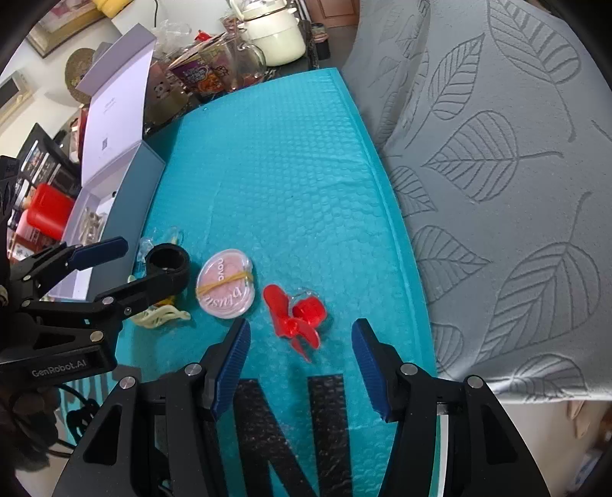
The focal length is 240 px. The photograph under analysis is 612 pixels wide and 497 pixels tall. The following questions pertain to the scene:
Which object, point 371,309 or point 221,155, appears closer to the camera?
point 371,309

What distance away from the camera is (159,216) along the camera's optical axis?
9.75 inches

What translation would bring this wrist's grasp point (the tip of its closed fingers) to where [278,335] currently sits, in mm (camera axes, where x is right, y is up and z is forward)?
(-17, -15, 26)

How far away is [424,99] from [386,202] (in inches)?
7.65

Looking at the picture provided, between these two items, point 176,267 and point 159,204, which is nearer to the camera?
point 176,267

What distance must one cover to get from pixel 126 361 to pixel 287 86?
1.294ft

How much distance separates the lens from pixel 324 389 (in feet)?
0.452

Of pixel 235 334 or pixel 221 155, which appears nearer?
pixel 235 334

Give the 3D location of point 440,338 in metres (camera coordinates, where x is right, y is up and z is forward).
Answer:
(0.169, -0.095, 0.239)

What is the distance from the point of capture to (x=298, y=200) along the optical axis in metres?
0.192

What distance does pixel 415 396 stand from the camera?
60 mm

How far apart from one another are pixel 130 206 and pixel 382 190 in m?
0.282

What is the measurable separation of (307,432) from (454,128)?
31.6 centimetres

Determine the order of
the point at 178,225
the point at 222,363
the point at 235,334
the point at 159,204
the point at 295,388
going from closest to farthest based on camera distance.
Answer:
1. the point at 222,363
2. the point at 235,334
3. the point at 295,388
4. the point at 178,225
5. the point at 159,204

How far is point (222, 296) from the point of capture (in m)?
0.170

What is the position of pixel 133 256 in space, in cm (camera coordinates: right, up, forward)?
(-20.5, 0.5, 23.5)

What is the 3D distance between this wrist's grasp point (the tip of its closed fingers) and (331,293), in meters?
0.038

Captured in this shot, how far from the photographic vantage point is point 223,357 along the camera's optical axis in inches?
3.28

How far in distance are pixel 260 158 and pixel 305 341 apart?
0.179 metres

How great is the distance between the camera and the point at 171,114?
384 millimetres

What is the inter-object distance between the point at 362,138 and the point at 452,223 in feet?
0.445

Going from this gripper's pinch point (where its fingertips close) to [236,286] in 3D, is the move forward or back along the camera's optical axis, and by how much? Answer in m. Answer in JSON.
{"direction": "forward", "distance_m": 0.040}

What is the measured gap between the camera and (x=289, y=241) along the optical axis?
0.182 meters

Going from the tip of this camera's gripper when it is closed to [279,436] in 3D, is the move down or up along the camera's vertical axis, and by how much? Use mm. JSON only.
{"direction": "down", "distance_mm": 89}

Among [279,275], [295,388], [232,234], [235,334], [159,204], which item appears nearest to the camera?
[235,334]

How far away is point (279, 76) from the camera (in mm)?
316

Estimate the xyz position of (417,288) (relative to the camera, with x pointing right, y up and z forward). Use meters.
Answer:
(0.075, -0.018, 0.138)
